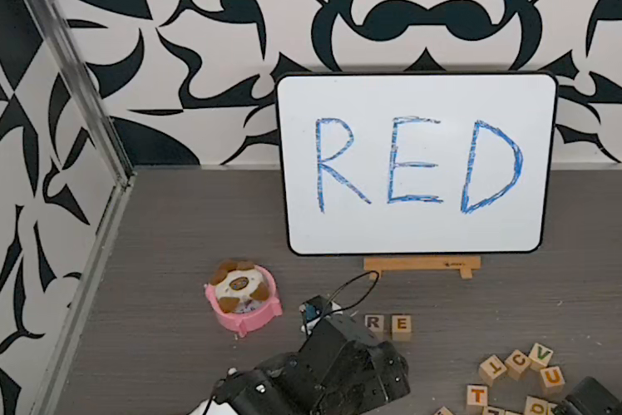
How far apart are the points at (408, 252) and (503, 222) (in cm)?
16.1
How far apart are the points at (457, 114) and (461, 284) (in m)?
0.292
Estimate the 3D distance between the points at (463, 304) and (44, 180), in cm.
70.8
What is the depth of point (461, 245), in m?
1.023
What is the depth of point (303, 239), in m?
1.022
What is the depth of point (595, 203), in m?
1.245
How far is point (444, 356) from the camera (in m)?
0.977
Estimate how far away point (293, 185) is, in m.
0.978
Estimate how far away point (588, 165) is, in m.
1.266
